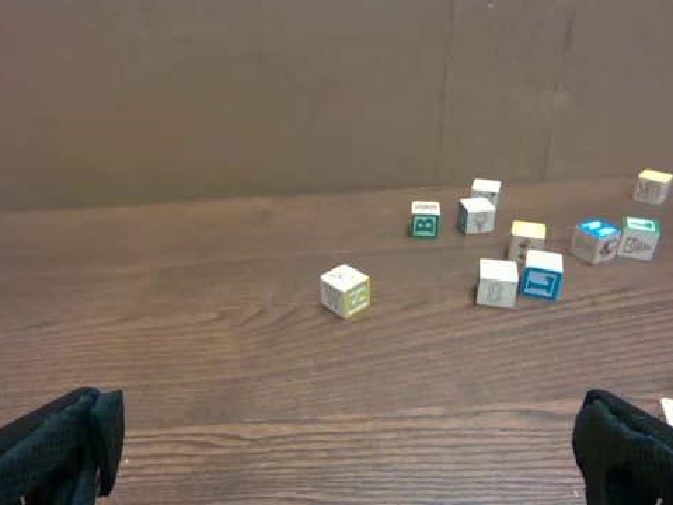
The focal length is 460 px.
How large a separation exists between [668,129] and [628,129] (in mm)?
53

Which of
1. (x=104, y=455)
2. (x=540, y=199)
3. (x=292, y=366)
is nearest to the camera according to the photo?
(x=104, y=455)

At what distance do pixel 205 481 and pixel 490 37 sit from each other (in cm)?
53.3

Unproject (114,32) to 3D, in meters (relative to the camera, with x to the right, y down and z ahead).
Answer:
(-0.257, -0.254, 0.521)

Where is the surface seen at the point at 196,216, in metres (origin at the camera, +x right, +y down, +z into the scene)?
(-0.175, -0.045, 0.571)

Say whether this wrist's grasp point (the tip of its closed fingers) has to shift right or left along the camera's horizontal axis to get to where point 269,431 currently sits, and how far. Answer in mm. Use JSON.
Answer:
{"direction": "left", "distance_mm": 40}

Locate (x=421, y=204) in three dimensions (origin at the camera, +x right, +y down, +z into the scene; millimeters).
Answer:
(92, -53, 497)

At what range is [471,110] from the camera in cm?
57.3

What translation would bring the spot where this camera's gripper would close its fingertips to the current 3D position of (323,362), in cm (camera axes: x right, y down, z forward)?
(-0.8, 4.8, 24.4)

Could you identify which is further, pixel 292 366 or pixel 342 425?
pixel 292 366

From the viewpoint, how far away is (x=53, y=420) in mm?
79

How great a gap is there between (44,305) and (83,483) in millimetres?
400

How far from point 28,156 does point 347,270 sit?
486 mm

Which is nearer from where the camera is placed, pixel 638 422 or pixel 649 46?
pixel 638 422

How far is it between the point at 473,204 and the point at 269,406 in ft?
1.015

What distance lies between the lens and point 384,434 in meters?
0.282

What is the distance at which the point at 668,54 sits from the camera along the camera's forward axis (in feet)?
1.791

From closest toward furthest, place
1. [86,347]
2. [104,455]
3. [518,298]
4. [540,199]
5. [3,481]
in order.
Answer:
[3,481] < [104,455] < [86,347] < [518,298] < [540,199]

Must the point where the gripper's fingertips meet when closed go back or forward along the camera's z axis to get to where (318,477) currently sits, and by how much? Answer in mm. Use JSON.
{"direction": "forward", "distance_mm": 163}

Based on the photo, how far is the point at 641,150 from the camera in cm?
60.9

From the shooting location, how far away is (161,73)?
0.544m

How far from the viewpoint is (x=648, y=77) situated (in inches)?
22.02

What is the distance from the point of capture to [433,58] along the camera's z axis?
0.541 m

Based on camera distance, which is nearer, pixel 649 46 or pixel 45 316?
pixel 45 316

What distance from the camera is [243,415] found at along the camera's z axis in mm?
299

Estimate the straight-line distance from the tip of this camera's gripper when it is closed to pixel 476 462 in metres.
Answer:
0.207

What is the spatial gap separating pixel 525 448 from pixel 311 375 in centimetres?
14.5
